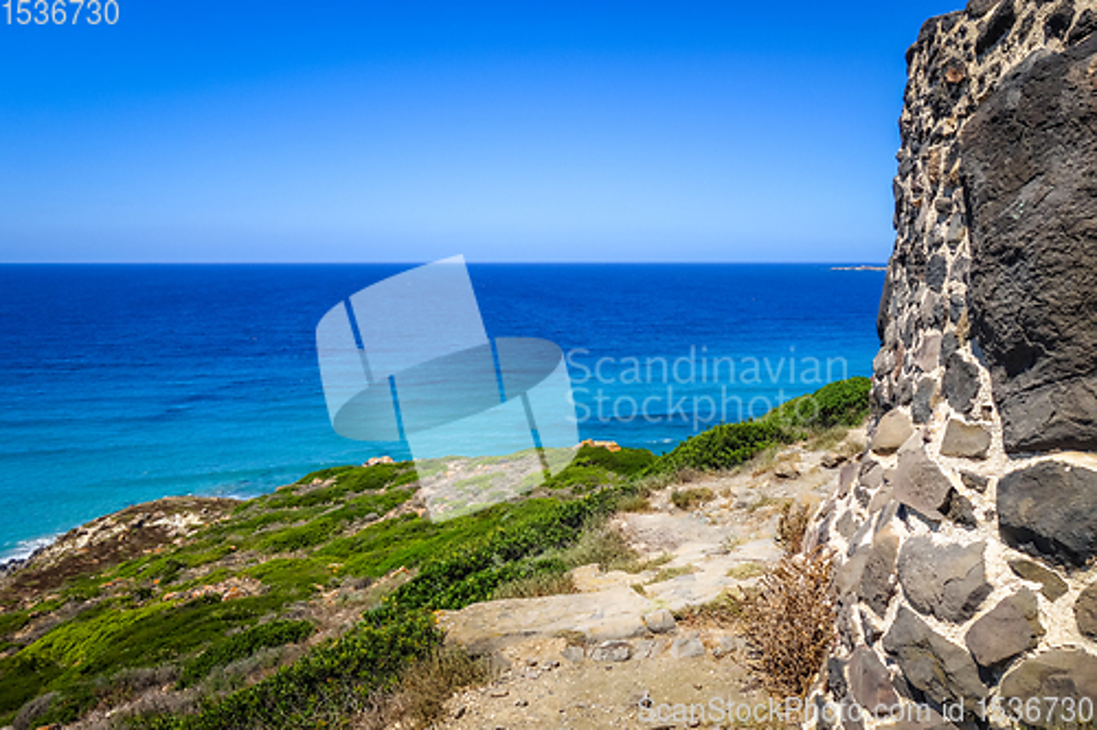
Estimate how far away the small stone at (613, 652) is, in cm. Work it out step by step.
Edges: (590, 652), (631, 651)
True size ≈ 37.7 cm
Size in pixels = √((631 - 590)² + (652 - 651)²) = 41 px
Focal length ≈ 610 px
Depth = focal length × true size / size in pixels = 610 × 37.7 / 41 = 560.9 cm
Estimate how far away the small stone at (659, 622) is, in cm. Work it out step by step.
Edges: (643, 621), (675, 621)
True size ≈ 30.8 cm
Size in pixels = 675 - 643 = 32 px
Depth = focal length × true size / size in pixels = 610 × 30.8 / 32 = 587.1 cm
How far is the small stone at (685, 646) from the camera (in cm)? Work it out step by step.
Edges: (669, 651), (704, 648)
True size ≈ 31.2 cm
Size in pixels = √((704 - 669)² + (651 - 648)²) = 35 px
Depth = focal length × true size / size in pixels = 610 × 31.2 / 35 = 543.8 cm
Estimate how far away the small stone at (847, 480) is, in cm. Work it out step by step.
Edges: (851, 462), (839, 498)
True size ≈ 32.1 cm
Size in pixels = √((851 - 839)² + (498 - 462)²) = 38 px
Depth = focal length × true size / size in pixels = 610 × 32.1 / 38 = 515.3 cm
